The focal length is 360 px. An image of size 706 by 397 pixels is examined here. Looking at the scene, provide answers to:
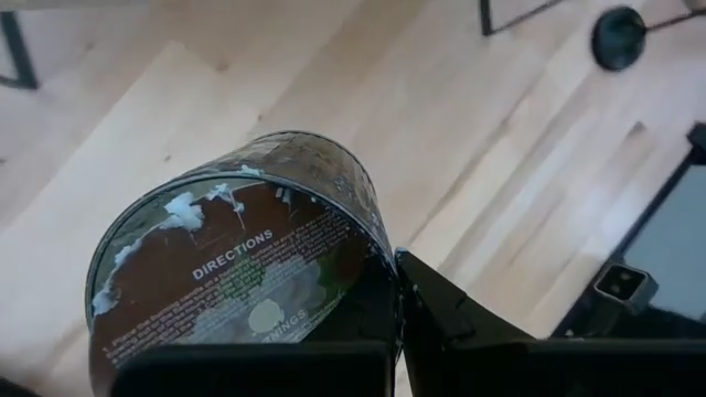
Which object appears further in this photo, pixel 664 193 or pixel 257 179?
pixel 664 193

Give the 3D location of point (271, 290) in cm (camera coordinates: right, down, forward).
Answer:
(-2.0, 2.2, 8.7)

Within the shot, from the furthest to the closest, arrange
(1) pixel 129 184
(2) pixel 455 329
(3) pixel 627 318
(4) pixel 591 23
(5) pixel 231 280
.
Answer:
1. (3) pixel 627 318
2. (4) pixel 591 23
3. (1) pixel 129 184
4. (5) pixel 231 280
5. (2) pixel 455 329

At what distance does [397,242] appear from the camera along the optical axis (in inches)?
14.34

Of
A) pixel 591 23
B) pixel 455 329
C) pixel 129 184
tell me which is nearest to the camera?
pixel 455 329

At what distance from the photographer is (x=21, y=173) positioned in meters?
0.275

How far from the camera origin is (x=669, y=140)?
0.441 metres

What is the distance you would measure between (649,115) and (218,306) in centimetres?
53.4

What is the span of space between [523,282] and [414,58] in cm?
27.8

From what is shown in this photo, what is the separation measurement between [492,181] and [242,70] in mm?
273

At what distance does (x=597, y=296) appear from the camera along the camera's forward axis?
0.430 m

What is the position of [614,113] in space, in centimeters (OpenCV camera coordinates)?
(30.4, -10.5, 41.4)

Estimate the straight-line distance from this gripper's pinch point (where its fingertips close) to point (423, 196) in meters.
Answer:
0.263

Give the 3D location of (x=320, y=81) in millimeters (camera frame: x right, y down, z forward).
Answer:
(-32, -110, 323)

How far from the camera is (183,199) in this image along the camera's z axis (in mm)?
81

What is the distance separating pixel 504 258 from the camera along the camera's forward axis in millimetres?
401

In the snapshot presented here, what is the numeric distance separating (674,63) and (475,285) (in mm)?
362

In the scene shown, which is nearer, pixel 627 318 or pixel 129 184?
pixel 129 184

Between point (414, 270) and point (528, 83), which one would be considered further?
point (528, 83)

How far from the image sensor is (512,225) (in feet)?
1.305

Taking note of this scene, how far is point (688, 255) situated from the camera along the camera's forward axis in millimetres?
476

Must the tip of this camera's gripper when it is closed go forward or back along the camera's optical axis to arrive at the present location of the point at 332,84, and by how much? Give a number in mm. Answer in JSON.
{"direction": "forward", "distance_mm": 217}

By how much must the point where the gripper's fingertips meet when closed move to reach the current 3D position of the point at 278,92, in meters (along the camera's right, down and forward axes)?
(-0.078, -0.116, 0.206)

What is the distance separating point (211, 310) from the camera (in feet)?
0.281

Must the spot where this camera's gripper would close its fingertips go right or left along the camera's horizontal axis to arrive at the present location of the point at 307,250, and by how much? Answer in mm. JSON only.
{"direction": "left", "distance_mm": 22}

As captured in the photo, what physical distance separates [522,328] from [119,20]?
502mm

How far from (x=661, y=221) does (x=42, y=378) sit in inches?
27.05
